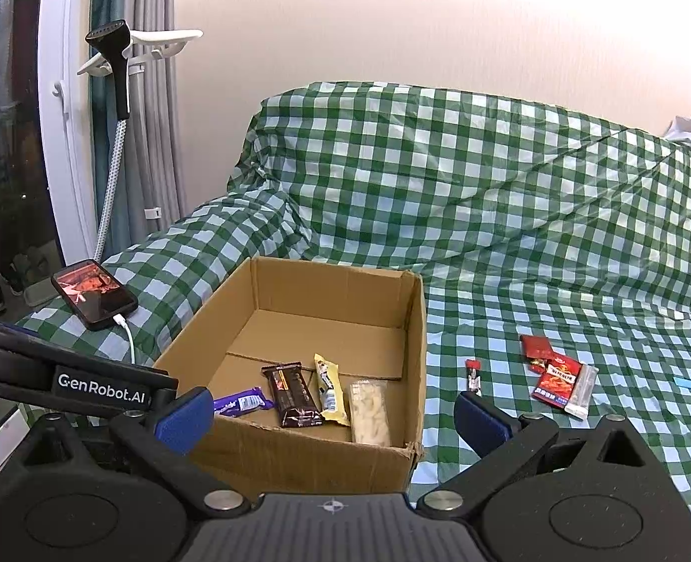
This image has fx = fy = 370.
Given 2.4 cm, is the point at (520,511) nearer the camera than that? no
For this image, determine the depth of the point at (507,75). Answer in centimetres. about 80 cm
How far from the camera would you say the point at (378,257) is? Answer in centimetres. about 84 cm
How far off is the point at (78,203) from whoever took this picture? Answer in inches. about 38 in
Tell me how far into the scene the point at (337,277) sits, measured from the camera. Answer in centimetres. about 59 cm
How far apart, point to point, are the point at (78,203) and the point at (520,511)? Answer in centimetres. about 131 cm
